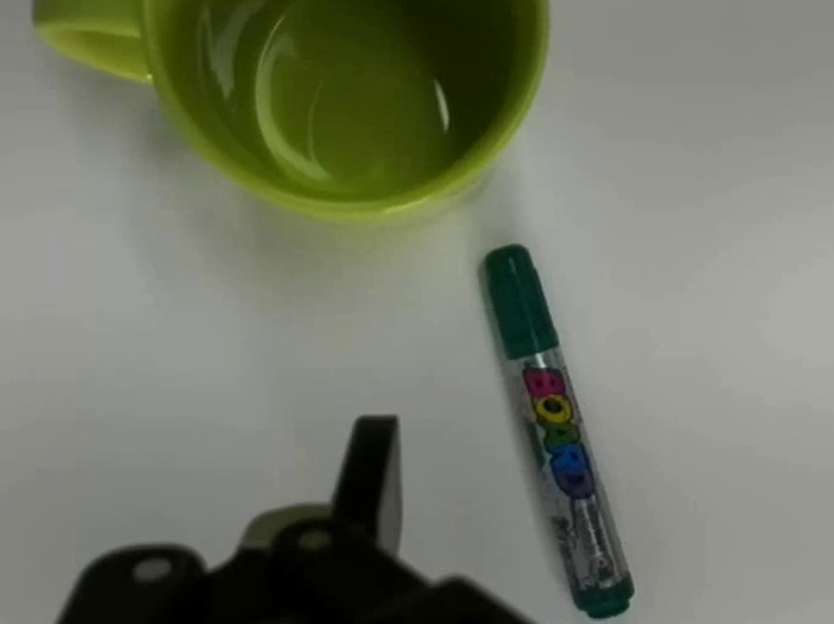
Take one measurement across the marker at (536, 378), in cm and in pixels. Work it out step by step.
True size: about 12.0 cm
Edges: (497, 248), (610, 617)
Size in the image = sqrt((610 - 497)^2 + (617 - 248)^2) = 386 px
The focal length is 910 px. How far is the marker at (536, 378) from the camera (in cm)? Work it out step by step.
Distance = focal length * true size / size in the image = 910 * 12.0 / 386 = 28.3 cm
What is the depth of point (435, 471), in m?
0.294
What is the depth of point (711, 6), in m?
0.288
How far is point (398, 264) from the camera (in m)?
0.290
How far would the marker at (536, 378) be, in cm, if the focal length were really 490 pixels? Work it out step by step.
Distance = focal length * true size / size in the image = 490 * 12.0 / 386 = 15.2 cm
